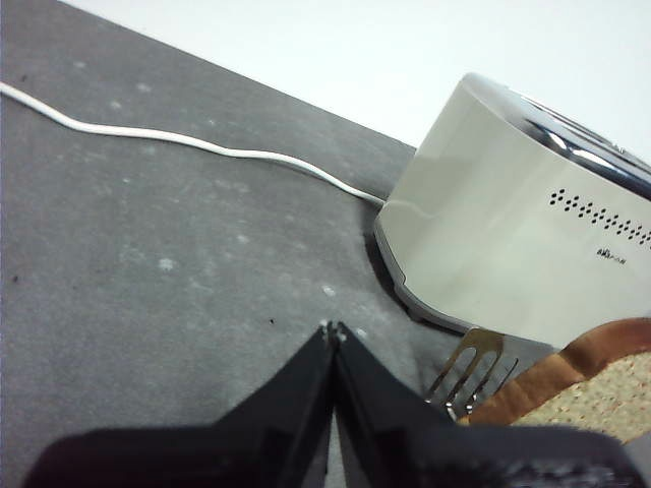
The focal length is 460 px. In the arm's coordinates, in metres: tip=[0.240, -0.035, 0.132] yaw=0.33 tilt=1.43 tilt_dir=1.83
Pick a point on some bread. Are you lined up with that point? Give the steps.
Bread: at (593, 385)
Where the gripper would land if lowered vertically: below the image
Gap right in the image ~ 0.142 m
Gap up in the image ~ 0.063 m
Image right, in the arm's axes = (cos(yaw), sin(yaw)) = (cos(0.33), sin(0.33)) = (0.946, 0.324)
Image up, in the arm's axes = (-sin(yaw), cos(yaw)) = (-0.324, 0.946)
Move = gap right * image right + gap up * image up = 0.142 * (0.946, 0.324) + 0.063 * (-0.324, 0.946) = (0.114, 0.106) m
Target = tip + move = (0.240, -0.035) + (0.114, 0.106) = (0.354, 0.071) m
Length of the move = sqrt(0.114**2 + 0.106**2) = 0.156 m
Lined up (within 0.02 m)? 0.156 >= 0.02, so no
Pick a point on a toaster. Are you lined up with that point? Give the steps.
Toaster: at (512, 226)
Where the gripper would land if lowered vertically: below the image
Gap right in the image ~ 0.142 m
Gap up in the image ~ 0.201 m
Image right, in the arm's axes = (cos(yaw), sin(yaw)) = (cos(0.33), sin(0.33)) = (0.946, 0.324)
Image up, in the arm's axes = (-sin(yaw), cos(yaw)) = (-0.324, 0.946)
Move = gap right * image right + gap up * image up = 0.142 * (0.946, 0.324) + 0.201 * (-0.324, 0.946) = (0.069, 0.236) m
Target = tip + move = (0.240, -0.035) + (0.069, 0.236) = (0.309, 0.201) m
Length of the move = sqrt(0.069**2 + 0.236**2) = 0.246 m
Lined up (within 0.02 m)? 0.246 >= 0.02, so no
